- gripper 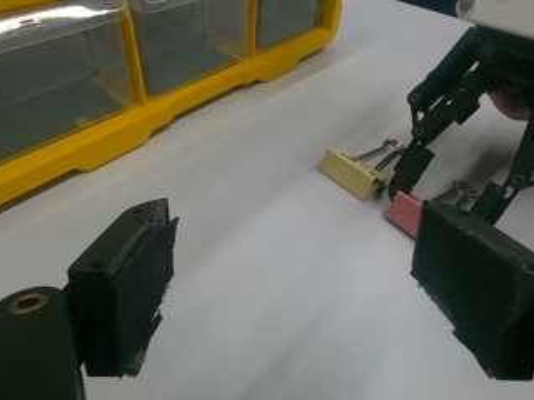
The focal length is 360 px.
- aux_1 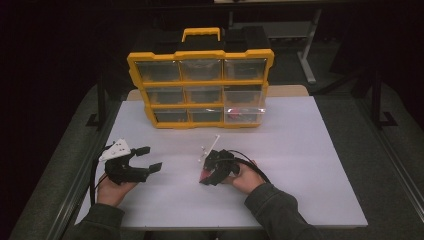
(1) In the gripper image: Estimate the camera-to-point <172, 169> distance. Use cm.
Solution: 26.8 centimetres
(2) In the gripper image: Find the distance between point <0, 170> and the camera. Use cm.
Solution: 21.9 centimetres
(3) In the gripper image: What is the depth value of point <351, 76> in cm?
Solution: 38.8 centimetres
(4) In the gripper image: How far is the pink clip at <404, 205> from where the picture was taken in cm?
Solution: 23.7 centimetres
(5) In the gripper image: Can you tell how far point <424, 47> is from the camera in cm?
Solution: 45.3 centimetres
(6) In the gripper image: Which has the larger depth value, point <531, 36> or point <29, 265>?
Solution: point <29, 265>
